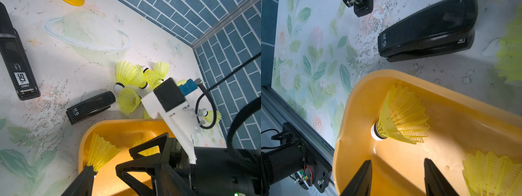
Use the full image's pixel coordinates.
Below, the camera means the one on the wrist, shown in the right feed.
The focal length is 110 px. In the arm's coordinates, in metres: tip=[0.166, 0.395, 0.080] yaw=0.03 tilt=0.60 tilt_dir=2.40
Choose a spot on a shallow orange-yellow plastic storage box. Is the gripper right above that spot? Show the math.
Shallow orange-yellow plastic storage box: pixel (457, 122)
Spot straight below the gripper: (415, 136)
Offset right in the image: about 0.051 m
Offset up in the image: about 0.024 m
Image right, in the arm's axes = (cos(yaw), sin(yaw)) = (cos(0.03), sin(0.03)) = (1.000, 0.030)
Image up, in the arm's axes = (-sin(yaw), cos(yaw)) = (-0.030, 1.000)
Move = offset right * image right + offset up * image up = 0.051 * (1.000, 0.030) + 0.024 * (-0.030, 1.000) = (0.050, 0.026) m
Target = tip + move = (0.166, 0.395) + (0.050, 0.026) = (0.216, 0.421) m
Distance to move = sqrt(0.050^2 + 0.026^2) = 0.056 m
Lined up (within 0.02 m)? 0.056 >= 0.02, so no
